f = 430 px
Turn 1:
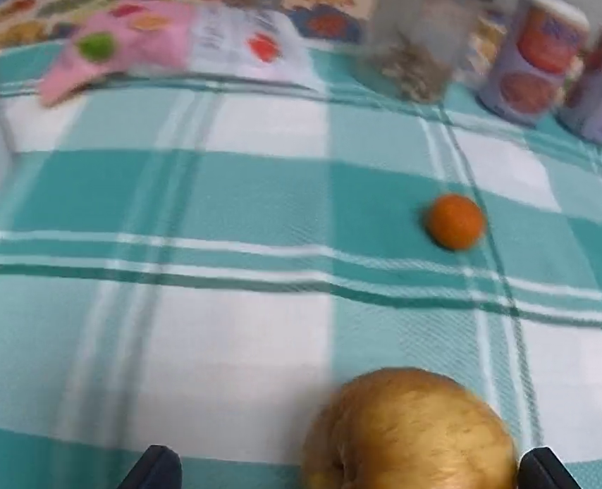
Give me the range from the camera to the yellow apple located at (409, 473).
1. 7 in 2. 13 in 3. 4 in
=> 3
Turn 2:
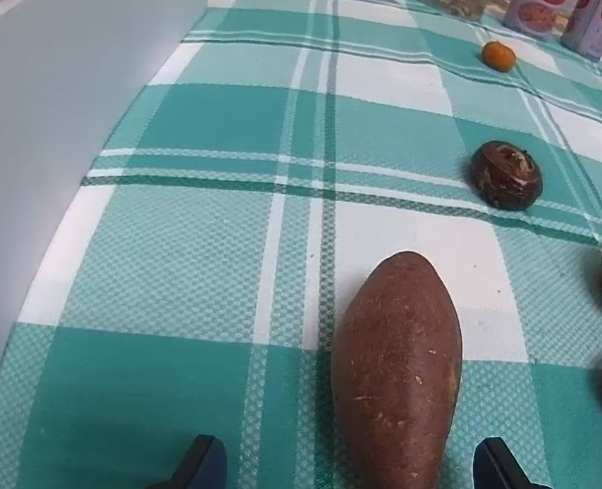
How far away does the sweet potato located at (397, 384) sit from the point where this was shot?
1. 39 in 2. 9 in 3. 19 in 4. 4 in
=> 4
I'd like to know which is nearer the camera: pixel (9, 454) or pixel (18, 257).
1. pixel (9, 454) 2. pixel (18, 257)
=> 1
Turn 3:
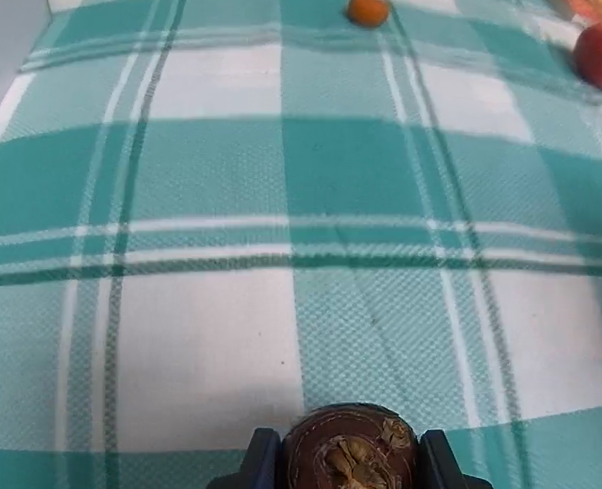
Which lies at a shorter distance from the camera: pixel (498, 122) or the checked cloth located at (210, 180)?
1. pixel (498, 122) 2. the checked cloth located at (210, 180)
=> 2
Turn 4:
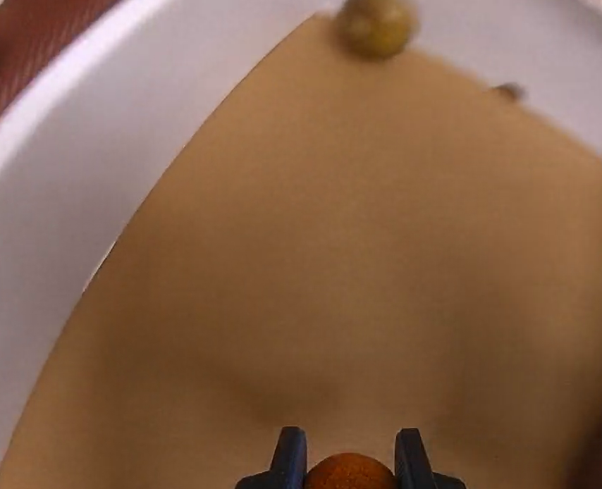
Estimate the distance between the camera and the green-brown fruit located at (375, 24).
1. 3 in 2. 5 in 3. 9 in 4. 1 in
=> 3
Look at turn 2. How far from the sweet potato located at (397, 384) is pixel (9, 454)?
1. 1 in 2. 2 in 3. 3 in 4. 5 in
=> 4
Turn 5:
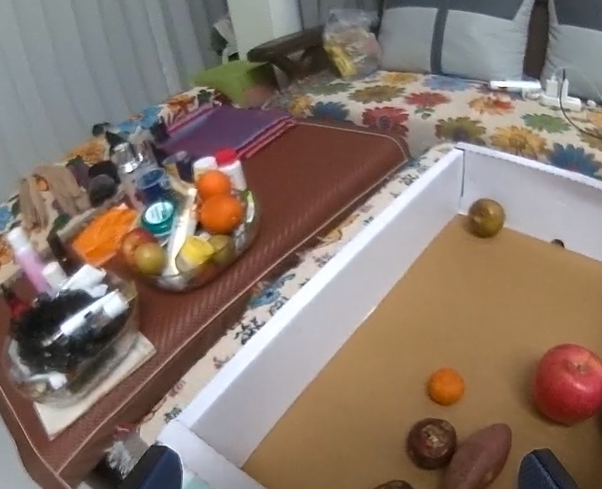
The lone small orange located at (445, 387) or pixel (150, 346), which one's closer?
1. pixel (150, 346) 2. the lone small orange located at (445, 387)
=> 2
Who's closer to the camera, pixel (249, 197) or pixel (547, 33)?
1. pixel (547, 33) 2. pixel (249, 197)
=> 2
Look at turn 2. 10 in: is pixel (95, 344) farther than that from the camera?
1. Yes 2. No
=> 2
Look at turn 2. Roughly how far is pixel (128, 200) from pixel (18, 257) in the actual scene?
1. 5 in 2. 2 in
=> 2
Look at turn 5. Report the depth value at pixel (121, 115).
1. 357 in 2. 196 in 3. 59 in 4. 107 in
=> 4
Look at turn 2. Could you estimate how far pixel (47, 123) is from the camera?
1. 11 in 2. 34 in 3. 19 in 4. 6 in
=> 4
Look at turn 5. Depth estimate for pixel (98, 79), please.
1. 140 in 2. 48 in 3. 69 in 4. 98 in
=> 4
